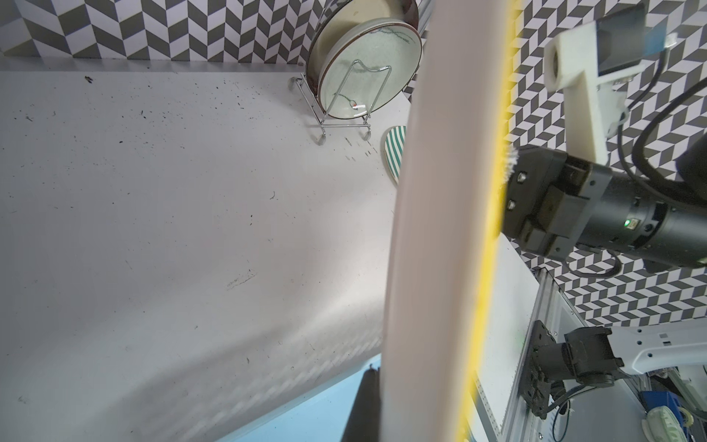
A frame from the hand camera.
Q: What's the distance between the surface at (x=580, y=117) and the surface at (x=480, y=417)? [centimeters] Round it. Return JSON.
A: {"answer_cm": 41}
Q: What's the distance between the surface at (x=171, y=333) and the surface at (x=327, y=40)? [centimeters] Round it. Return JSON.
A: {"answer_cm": 36}
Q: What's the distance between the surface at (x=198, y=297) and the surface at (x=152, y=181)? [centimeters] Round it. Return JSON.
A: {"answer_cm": 14}
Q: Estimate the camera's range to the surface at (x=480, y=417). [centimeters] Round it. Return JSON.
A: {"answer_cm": 39}
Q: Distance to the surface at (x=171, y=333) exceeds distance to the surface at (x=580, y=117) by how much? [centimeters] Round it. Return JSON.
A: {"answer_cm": 6}
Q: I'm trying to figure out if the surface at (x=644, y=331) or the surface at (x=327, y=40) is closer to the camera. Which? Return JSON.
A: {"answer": "surface at (x=327, y=40)"}
